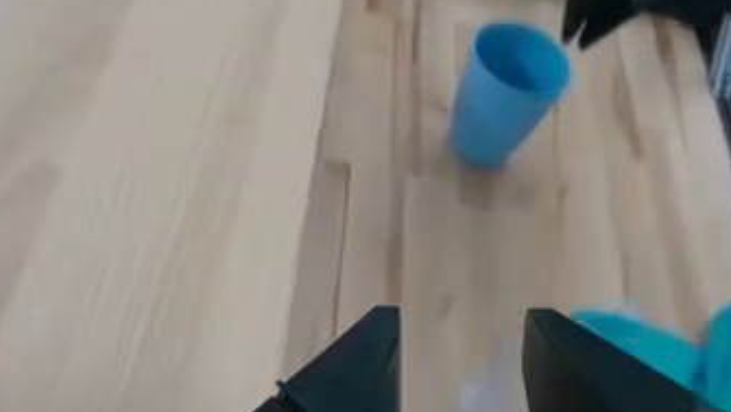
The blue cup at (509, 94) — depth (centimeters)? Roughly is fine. 51 cm
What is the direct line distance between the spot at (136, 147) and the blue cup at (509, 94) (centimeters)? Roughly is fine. 27 cm
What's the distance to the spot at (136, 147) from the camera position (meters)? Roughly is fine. 0.35 m
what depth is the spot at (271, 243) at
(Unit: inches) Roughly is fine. 13 in
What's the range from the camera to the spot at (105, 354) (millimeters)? 289 mm
